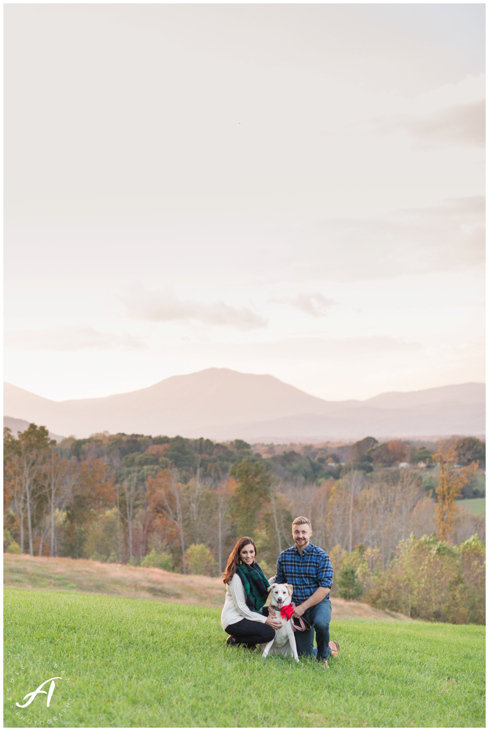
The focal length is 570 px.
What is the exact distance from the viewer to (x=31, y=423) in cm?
5731

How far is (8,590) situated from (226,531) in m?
43.0

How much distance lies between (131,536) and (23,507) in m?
11.4

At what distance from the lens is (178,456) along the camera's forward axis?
75.9 m

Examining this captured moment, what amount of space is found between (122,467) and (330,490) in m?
26.2

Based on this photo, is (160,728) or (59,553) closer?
(160,728)

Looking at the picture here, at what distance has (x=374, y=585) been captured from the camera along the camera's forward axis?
45125mm

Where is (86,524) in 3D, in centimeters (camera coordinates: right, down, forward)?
(-1614, 1627, 5822)

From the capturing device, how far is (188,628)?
10078 millimetres

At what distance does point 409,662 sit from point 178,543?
2077 inches

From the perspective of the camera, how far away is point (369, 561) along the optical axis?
61.4 meters

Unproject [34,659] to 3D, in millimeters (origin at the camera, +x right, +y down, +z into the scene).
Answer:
(-2715, 3784, 7344)

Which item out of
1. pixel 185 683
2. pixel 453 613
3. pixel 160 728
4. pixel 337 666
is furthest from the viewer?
pixel 453 613

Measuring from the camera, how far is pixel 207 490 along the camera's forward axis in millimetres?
61562

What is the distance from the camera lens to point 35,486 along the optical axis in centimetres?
5503

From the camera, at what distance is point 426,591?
3950 centimetres

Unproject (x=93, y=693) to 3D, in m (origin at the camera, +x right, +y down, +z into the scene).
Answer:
(-1.72, 3.73, 6.48)

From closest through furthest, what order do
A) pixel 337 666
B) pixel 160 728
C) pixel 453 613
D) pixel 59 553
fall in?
1. pixel 160 728
2. pixel 337 666
3. pixel 453 613
4. pixel 59 553

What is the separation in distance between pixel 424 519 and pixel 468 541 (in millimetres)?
19475

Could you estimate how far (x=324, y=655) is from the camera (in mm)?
8391

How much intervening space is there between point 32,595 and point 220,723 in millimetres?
9636

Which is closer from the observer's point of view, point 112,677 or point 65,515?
point 112,677

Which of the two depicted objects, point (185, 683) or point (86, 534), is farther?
point (86, 534)
